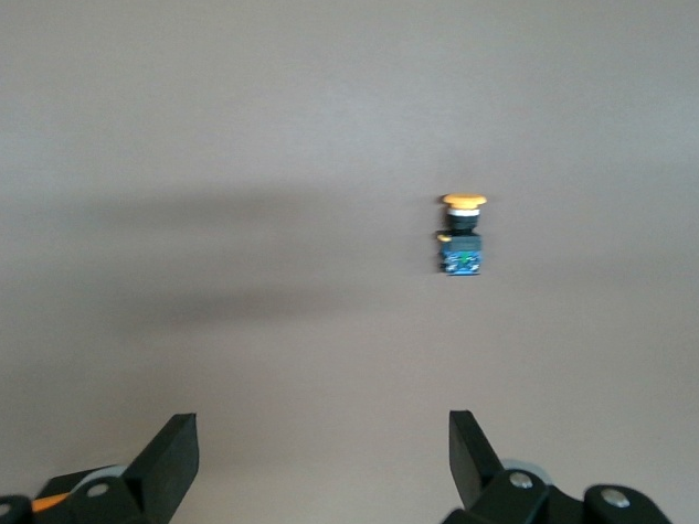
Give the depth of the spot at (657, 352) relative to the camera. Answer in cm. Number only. 48.5
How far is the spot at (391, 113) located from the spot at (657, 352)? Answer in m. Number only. 0.408
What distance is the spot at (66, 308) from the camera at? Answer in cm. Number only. 41.1
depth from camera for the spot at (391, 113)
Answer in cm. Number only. 40.4
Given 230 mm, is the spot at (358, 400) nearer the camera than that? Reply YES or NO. NO
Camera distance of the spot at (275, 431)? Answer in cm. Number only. 46.0
